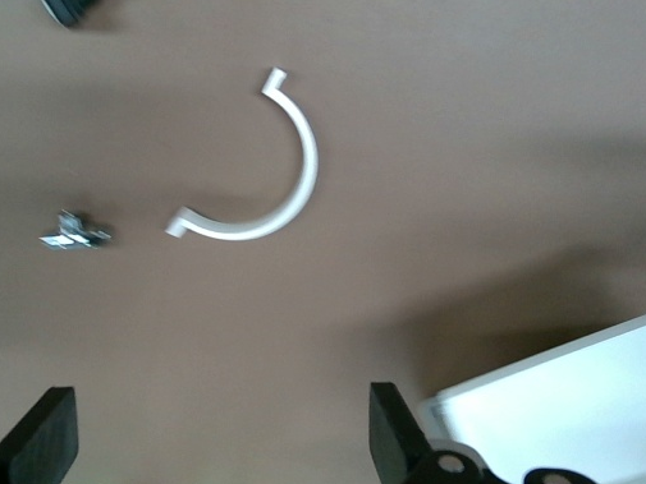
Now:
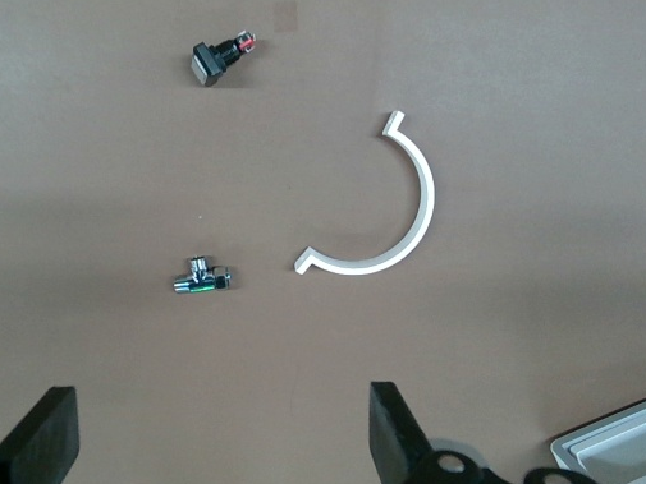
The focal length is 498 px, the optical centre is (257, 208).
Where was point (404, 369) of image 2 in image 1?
[288, 327]
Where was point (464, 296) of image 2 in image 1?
[347, 264]
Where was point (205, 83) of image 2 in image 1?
[66, 25]
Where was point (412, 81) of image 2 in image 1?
[298, 32]
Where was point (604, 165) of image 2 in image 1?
[502, 136]
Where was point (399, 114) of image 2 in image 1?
[279, 73]
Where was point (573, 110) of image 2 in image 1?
[474, 75]
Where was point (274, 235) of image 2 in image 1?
[149, 194]
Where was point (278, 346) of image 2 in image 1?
[156, 303]
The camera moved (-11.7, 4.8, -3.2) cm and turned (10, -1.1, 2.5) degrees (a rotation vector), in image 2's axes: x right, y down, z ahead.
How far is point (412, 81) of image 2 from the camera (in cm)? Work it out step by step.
Same point in image 1: (298, 32)
Lens distortion: small
Corrected for the turn = (298, 32) rotated by (-10, 1.1, -2.5) degrees = (300, 123)
Shift in x = 300 - 412 = -112 px
Pixels from centre = 300 - 257 = 43 px
Depth = (focal length * move right - pixels from centre * move ahead) / shift = (498 * (-11.7) - 43 * (-3.2)) / (-112) = (-5826.6 - (-137.6)) / (-112) = -5689 / (-112) = 50.8 cm
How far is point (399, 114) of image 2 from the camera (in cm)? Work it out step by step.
Same point in image 1: (279, 73)
Lens distortion: small
Corrected for the turn = (279, 73) rotated by (-10, 1.1, -2.5) degrees = (284, 162)
Shift in x = 284 - 399 = -115 px
Pixels from centre = 284 - 257 = 27 px
Depth = (focal length * move right - pixels from centre * move ahead) / shift = (498 * (-11.7) - 27 * (-3.2)) / (-115) = (-5826.6 - (-86.4)) / (-115) = -5740.2 / (-115) = 49.9 cm
